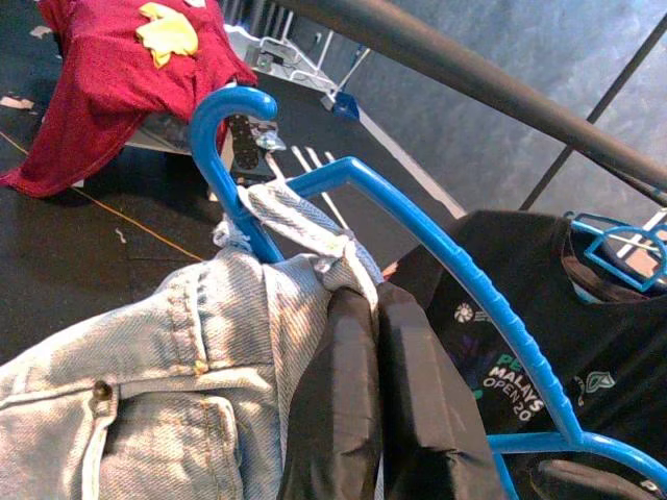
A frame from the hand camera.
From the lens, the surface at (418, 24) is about 18.0 cm away.
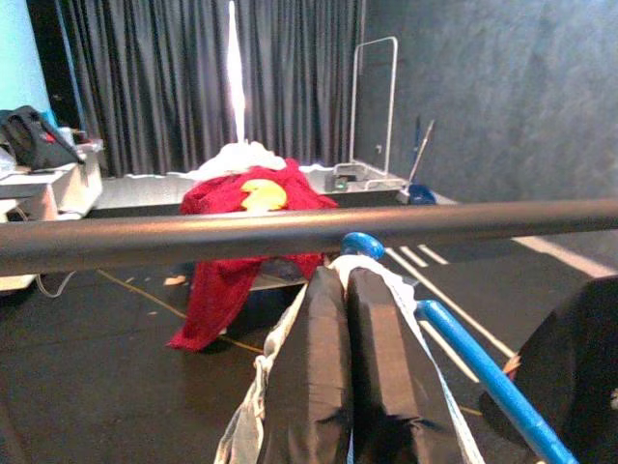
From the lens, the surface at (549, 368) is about 56.9 cm away.
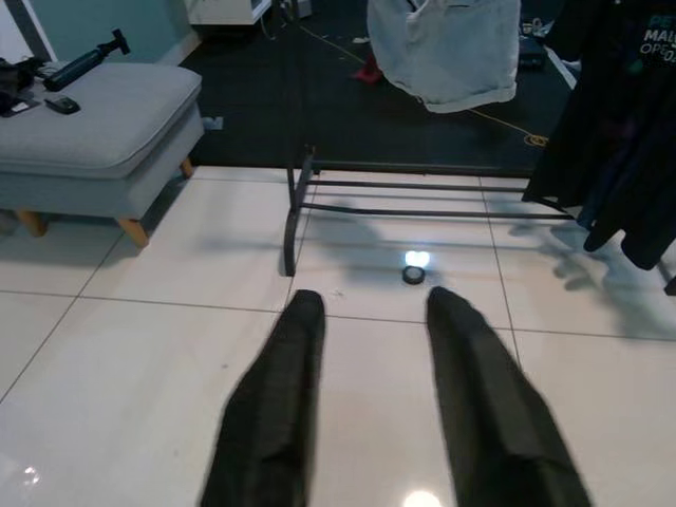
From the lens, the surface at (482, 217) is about 123.1 cm away.
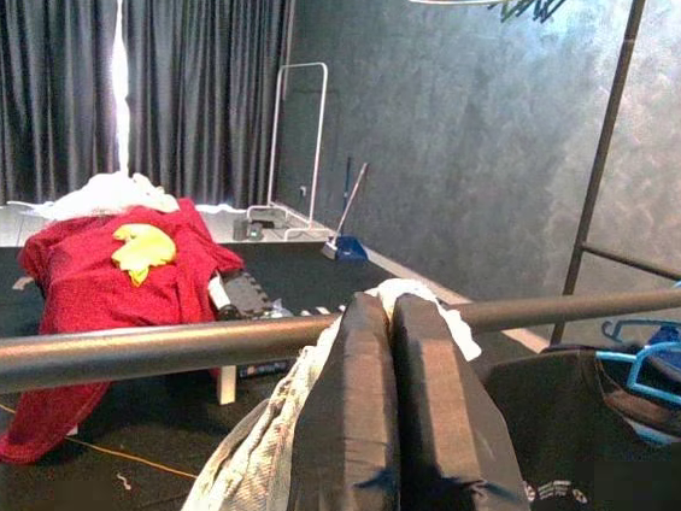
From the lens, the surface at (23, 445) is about 123.6 cm away.
